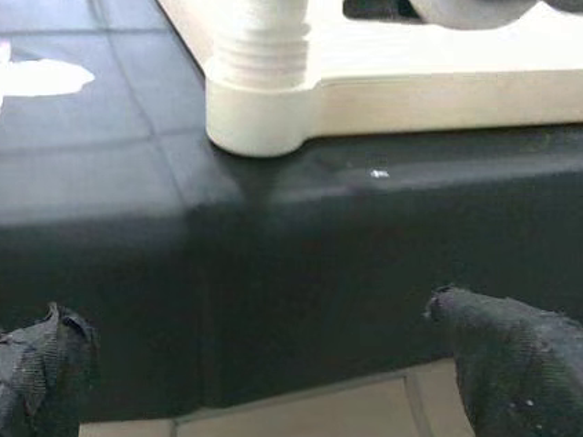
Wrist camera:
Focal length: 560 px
From this vantage point, how far off is the spot at pixel (167,229)?
24.5 centimetres.

Estimate the distance from the camera to the spot at pixel (44,283).
23.0 centimetres.

Seen from the camera, which is farther off, the spot at pixel (139,50) or the spot at pixel (188,184)?
The spot at pixel (139,50).

Can you tell if the spot at pixel (568,408) is more than 20 centimetres away from the camera?
No.

The spot at pixel (47,149) — depth?
28.2 centimetres.

